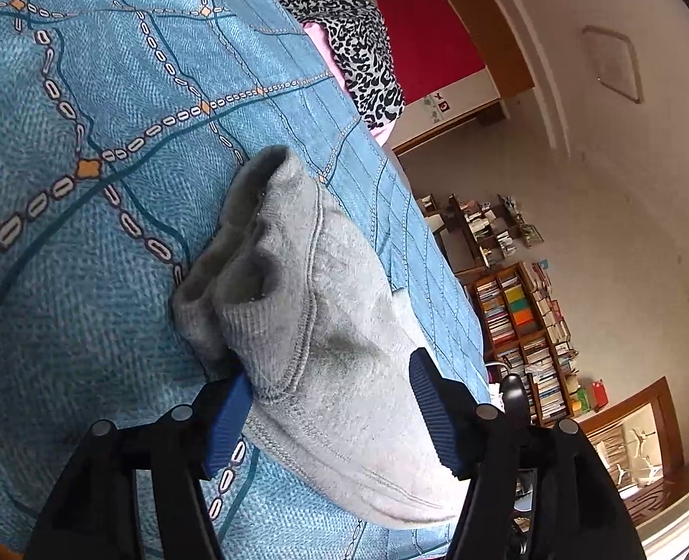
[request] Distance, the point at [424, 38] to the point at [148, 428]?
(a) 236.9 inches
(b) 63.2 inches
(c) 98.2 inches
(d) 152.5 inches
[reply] (d)
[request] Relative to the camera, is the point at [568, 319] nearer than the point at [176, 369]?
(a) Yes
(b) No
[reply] (b)
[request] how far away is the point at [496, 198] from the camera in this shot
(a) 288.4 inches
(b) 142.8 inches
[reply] (b)
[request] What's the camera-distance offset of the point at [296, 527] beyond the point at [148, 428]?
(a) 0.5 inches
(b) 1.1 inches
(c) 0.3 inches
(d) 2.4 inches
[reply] (d)
